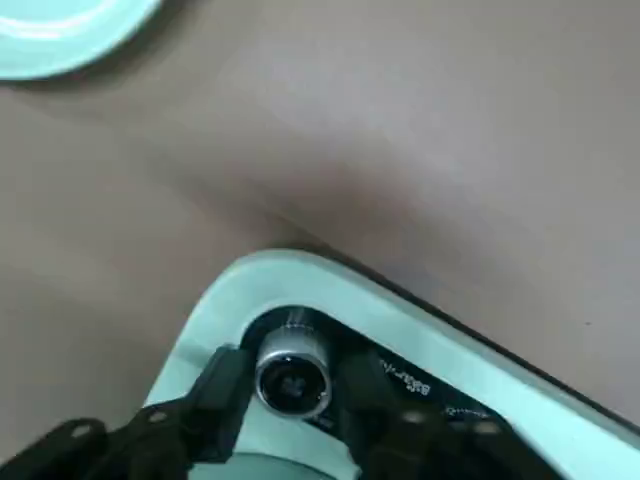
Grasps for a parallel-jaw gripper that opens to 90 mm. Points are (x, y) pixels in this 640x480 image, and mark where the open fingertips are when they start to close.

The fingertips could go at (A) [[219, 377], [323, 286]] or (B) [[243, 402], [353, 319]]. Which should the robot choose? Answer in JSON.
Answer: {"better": "B", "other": "slips"}

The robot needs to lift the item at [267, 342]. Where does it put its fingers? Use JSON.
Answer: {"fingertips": [[231, 344], [359, 379]]}

